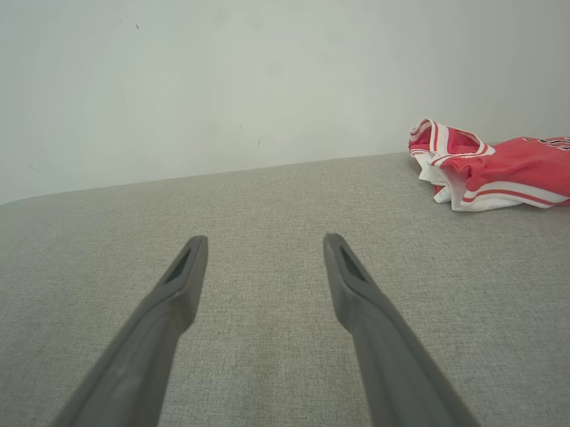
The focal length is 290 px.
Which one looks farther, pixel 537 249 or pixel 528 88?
pixel 528 88

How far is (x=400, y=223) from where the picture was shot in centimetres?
27.3

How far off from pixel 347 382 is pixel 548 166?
25.4cm

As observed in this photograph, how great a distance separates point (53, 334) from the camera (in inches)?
8.48

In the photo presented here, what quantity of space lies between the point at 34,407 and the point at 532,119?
80.7cm

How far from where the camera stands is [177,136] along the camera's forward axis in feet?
2.077

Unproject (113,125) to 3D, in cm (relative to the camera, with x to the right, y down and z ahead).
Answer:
(-37.9, -19.5, 63.3)

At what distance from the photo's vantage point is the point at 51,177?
704 millimetres

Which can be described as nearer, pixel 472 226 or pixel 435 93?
pixel 472 226

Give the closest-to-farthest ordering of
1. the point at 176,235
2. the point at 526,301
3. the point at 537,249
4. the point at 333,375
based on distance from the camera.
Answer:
the point at 333,375
the point at 526,301
the point at 537,249
the point at 176,235

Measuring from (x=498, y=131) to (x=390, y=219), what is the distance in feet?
1.509

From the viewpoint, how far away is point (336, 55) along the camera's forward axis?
1.781 feet

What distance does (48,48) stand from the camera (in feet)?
1.876

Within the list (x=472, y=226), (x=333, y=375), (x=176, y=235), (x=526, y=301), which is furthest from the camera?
(x=176, y=235)

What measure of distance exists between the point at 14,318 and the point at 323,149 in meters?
0.550

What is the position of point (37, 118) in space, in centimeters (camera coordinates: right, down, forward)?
(-56.4, -21.7, 63.9)

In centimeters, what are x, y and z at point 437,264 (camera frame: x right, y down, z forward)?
(11.8, 3.9, 22.5)

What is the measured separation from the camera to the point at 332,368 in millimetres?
168

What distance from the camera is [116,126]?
0.634m

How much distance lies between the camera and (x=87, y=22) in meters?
0.546

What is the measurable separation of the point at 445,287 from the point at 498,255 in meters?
0.058

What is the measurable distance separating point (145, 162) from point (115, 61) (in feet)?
0.673
